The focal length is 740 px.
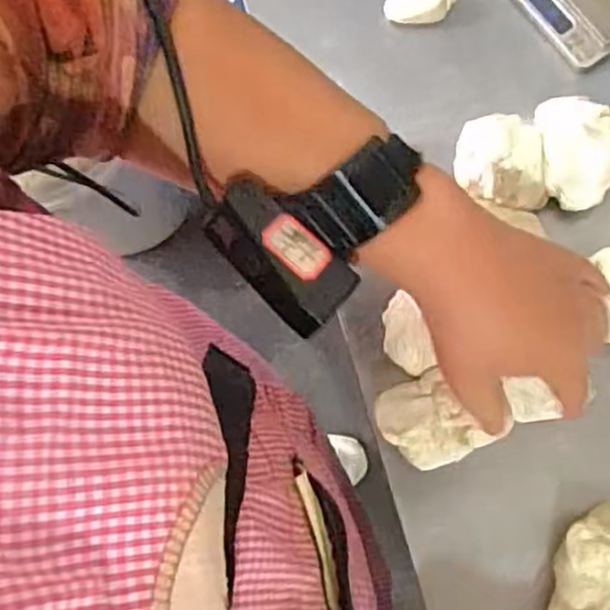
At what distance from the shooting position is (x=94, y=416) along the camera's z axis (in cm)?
22.8

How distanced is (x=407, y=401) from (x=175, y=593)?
25.3 centimetres

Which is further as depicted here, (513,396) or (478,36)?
(478,36)

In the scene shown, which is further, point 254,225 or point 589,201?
point 589,201

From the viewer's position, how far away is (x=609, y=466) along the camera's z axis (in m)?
0.466

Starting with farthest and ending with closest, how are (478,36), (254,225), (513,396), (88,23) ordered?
1. (478,36)
2. (513,396)
3. (254,225)
4. (88,23)

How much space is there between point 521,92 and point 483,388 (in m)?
0.263

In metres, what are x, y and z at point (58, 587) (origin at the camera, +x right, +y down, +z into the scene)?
(-0.061, 0.071, 0.205)

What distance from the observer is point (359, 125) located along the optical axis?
0.338m

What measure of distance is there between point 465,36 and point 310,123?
262 millimetres

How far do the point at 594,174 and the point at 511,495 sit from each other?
0.718 feet

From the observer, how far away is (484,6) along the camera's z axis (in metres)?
0.529

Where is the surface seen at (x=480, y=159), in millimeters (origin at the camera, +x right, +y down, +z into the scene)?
(116, -96, 468)

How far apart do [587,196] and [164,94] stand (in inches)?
11.29

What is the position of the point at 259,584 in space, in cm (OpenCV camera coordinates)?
(-1.6, 11.5, 32.3)

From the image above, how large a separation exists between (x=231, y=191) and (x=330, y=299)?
0.211ft

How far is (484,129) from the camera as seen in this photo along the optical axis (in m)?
0.480

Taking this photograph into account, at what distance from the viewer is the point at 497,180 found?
46.2 centimetres

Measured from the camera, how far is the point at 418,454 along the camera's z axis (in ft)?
1.467

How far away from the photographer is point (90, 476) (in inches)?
8.71

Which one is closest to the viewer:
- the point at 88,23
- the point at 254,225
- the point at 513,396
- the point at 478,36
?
the point at 88,23

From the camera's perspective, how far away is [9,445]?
8.28 inches

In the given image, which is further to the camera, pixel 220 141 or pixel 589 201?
pixel 589 201
